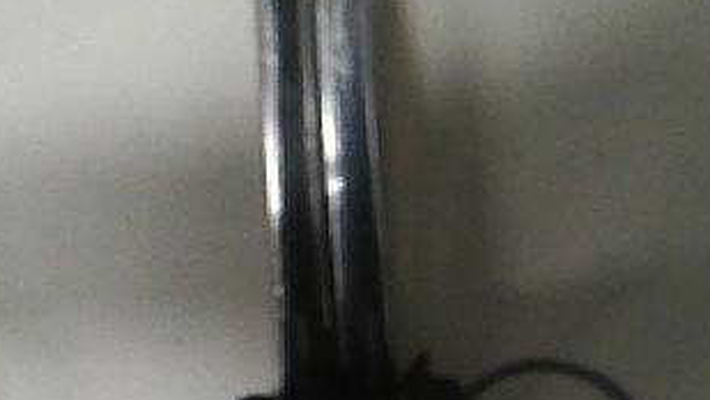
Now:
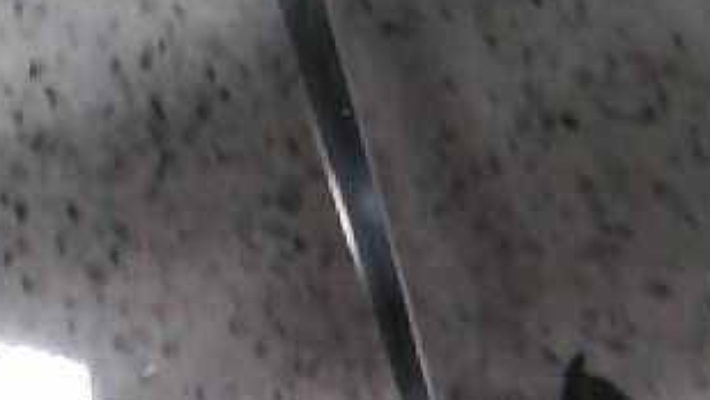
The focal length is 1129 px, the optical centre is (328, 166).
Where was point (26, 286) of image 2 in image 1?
out of view
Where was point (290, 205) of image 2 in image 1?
out of view
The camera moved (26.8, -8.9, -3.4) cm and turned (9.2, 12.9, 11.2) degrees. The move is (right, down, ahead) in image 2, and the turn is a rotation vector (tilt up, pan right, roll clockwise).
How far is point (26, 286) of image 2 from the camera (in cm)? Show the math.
Match in image 1: out of view, so can't triangulate
Estimated depth ≈ 15.7 cm
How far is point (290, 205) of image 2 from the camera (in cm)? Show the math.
Match in image 1: out of view, so can't triangulate
Estimated depth ≈ 15.8 cm
